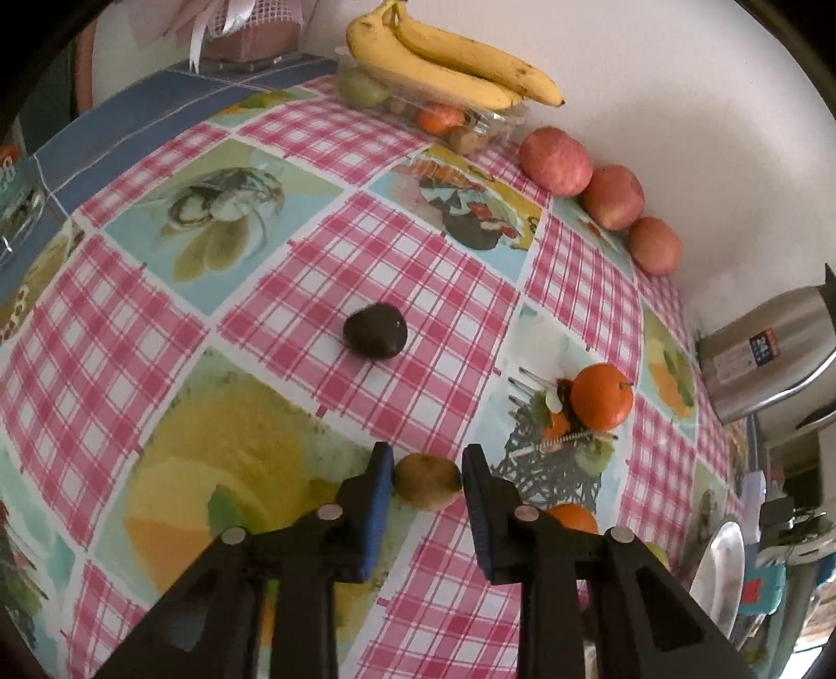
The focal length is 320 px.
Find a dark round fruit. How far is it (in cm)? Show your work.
Location: (375, 332)
Endpoints: (347, 348), (405, 319)
Size in pixels = sqrt((405 - 347)^2 + (348 - 319)^2) = 65 px
Real size ≈ 2.7 cm
Distance = focal length * real size / size in pixels = 320 * 2.7 / 65 = 13.3 cm
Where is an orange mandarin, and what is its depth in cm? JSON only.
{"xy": [601, 396], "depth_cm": 15.5}
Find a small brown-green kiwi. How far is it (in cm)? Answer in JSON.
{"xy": [427, 481], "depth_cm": 11.4}
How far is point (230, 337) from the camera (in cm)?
12.1
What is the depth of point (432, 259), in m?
0.18
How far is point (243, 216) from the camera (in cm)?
14.4
